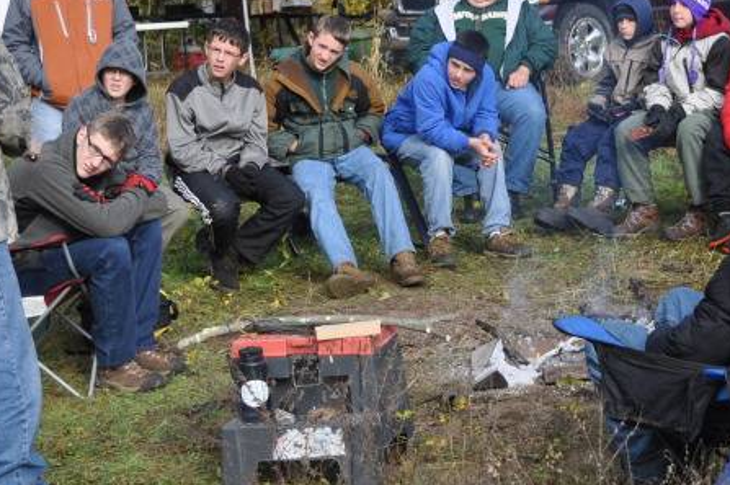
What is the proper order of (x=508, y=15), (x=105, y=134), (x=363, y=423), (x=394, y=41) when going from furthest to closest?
(x=394, y=41) > (x=508, y=15) > (x=105, y=134) > (x=363, y=423)

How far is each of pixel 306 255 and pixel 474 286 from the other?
1.03m

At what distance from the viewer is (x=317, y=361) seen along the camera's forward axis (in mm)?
4319

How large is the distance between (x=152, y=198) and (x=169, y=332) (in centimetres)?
79

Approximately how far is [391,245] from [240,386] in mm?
2640

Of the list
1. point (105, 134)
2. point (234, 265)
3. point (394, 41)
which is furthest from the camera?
point (394, 41)

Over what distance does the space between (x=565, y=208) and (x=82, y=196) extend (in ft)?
10.1

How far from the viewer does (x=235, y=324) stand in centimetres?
621

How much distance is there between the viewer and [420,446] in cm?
460

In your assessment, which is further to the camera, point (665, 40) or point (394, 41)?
point (394, 41)

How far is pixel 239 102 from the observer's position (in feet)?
23.0

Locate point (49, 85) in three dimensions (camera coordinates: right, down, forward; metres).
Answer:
(-1.59, -0.80, 7.59)

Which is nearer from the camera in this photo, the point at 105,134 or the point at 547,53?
the point at 105,134

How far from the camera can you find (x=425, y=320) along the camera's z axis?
6224 mm

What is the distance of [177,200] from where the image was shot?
6809mm

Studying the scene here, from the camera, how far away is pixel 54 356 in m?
5.99

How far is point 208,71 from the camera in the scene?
22.8ft

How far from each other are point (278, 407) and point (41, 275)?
1546 millimetres

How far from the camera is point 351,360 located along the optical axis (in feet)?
14.1

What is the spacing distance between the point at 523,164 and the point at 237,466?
3.95 meters

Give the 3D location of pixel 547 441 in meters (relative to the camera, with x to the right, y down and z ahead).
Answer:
(0.56, 0.61, 4.52)

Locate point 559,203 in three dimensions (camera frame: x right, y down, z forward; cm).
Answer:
(104, -21, 786)

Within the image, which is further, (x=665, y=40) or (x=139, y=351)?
(x=665, y=40)
